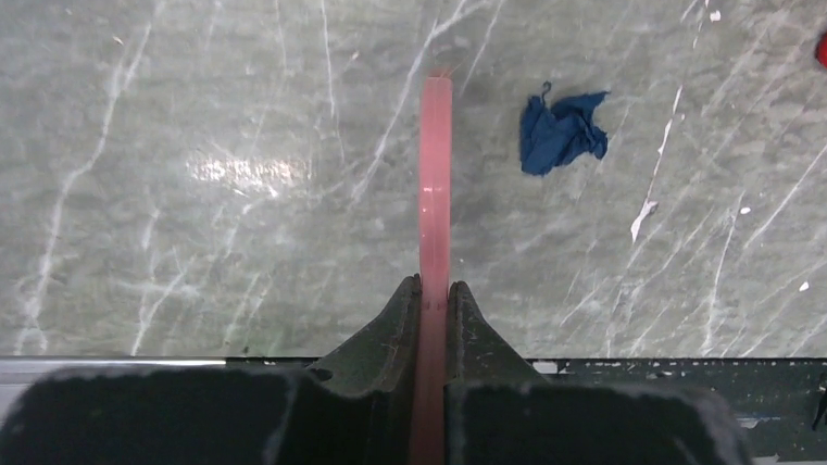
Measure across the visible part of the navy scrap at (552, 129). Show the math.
Actual size ≈ 4.9 cm
Endpoints: (519, 129), (601, 129)
Size in the image = 601 − 519 = 82 px
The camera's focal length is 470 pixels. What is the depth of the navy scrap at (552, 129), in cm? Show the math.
Depth = focal length × actual size ÷ size in the image = 470 × 4.9 ÷ 82 = 28.1 cm
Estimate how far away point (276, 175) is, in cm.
27.2
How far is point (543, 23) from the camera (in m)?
0.266
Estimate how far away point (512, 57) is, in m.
0.270
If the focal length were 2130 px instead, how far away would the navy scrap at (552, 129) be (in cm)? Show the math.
Depth = focal length × actual size ÷ size in the image = 2130 × 4.9 ÷ 82 = 127.3 cm
